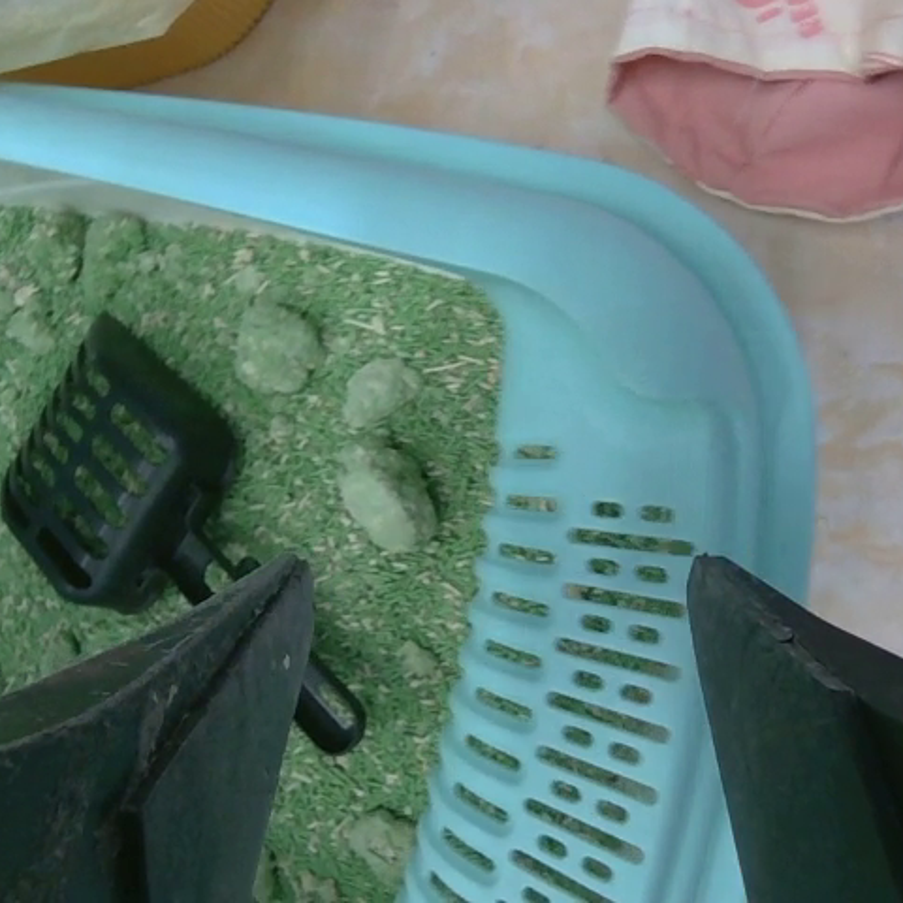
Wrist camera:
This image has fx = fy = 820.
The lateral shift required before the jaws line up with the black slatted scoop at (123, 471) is 15.7 centimetres left.
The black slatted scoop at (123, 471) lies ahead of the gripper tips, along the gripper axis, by 12.5 centimetres.
